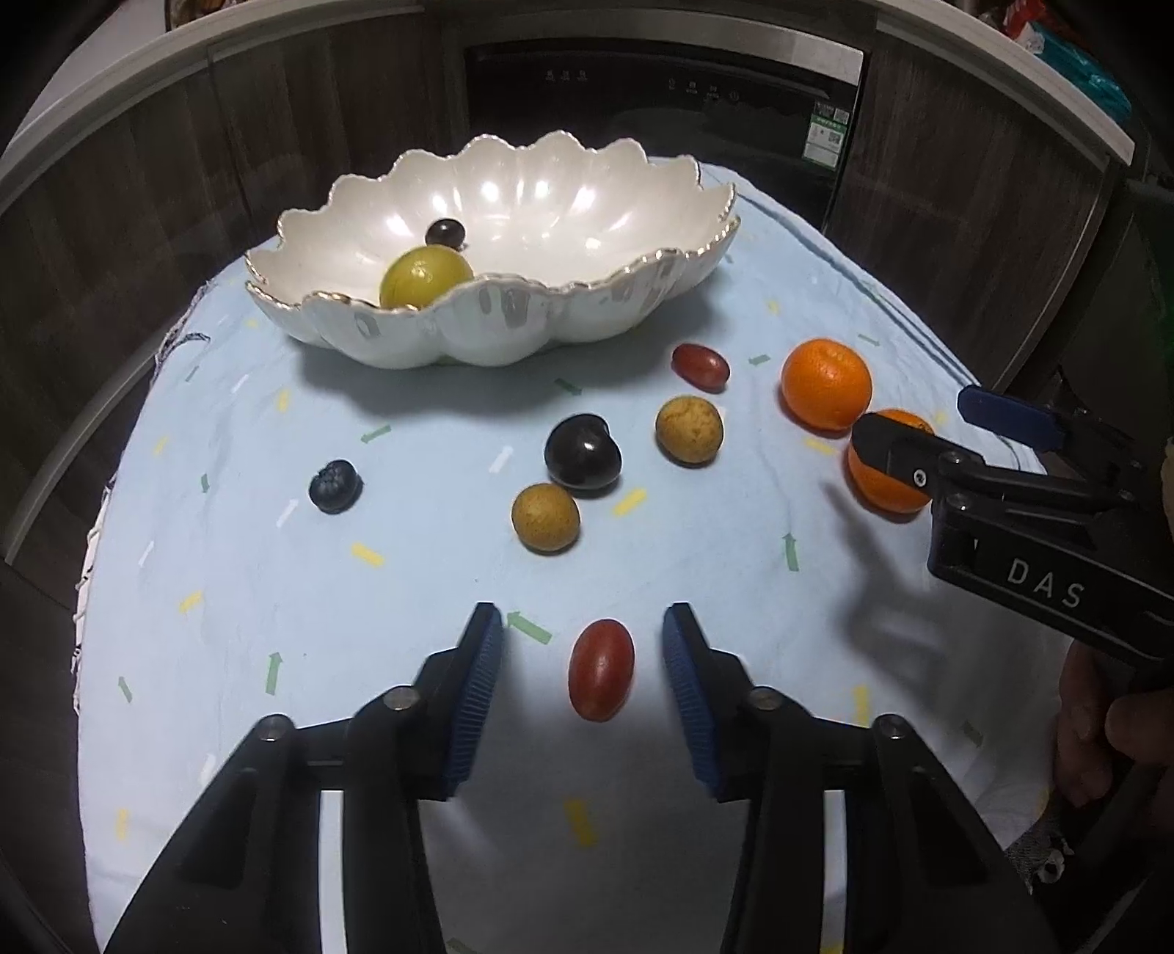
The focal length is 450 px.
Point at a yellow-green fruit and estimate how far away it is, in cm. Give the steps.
Pixel: (544, 514)
Edge pixels: (534, 485), (556, 550)
Size in pixels = sqrt((556 - 534)^2 + (550 - 485)^2) = 69 px
Real size: about 2.3 cm
Distance = focal length * real size / size in pixels = 450 * 2.3 / 69 = 15.0 cm
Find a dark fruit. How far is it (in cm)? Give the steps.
Pixel: (580, 452)
Edge pixels: (564, 420), (598, 489)
Size in pixels = sqrt((598 - 564)^2 + (489 - 420)^2) = 77 px
Real size: about 2.8 cm
Distance = focal length * real size / size in pixels = 450 * 2.8 / 77 = 16.4 cm
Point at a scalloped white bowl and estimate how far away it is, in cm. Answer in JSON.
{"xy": [580, 240], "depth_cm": 27.8}
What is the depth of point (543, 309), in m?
0.15
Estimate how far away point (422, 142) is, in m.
0.54
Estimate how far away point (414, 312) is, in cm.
13.9
